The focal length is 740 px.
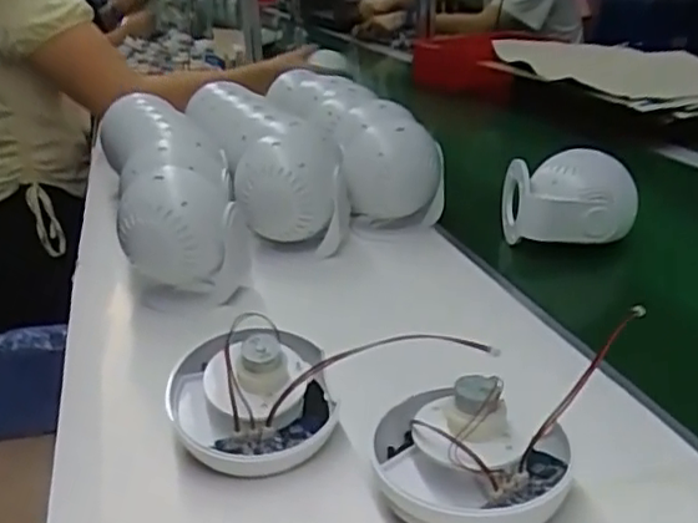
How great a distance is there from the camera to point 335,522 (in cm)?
40.9

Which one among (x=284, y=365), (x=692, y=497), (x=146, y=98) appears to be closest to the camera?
(x=692, y=497)

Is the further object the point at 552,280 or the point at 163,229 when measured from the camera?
the point at 552,280

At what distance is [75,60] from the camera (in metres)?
1.17

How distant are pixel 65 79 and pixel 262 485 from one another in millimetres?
940

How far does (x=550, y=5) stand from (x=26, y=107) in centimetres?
184.9

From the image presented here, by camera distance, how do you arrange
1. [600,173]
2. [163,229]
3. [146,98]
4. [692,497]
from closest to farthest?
[692,497] < [163,229] < [600,173] < [146,98]

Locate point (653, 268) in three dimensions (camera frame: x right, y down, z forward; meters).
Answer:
(0.293, 0.007, 0.715)

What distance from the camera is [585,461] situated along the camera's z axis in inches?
16.94

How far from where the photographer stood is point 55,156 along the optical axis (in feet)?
4.03

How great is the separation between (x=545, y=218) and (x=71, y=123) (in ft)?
2.72

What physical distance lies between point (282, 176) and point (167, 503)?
14.18 inches

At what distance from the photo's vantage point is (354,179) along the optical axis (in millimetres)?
820

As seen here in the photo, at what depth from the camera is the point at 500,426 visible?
1.285 feet

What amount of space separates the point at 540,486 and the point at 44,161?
42.17 inches

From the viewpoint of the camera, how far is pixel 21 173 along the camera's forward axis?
116.4 centimetres

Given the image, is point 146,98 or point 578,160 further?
point 146,98

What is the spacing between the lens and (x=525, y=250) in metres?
0.75

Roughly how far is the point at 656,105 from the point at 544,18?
1500mm

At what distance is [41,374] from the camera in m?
0.99

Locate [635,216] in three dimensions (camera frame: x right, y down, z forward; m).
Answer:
(0.275, -0.044, 0.715)

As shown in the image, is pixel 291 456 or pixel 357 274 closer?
pixel 291 456

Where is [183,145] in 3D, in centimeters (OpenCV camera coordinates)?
(-17.3, -12.2, 77.1)
